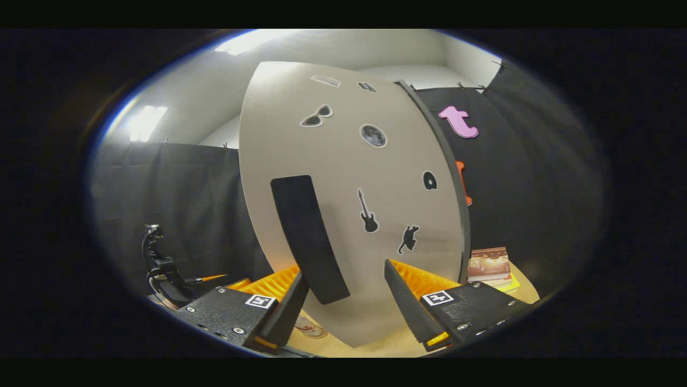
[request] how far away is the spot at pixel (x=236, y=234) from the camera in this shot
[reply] Around 99.7 cm.
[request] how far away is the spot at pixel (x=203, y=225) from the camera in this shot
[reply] Around 95.8 cm.
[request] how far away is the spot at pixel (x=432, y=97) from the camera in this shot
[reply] Around 83.3 cm.
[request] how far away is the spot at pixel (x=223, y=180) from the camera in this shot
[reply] Around 101.3 cm.
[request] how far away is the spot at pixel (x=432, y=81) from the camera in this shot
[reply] Around 122.6 cm.
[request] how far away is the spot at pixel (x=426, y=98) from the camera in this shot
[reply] Around 85.1 cm.
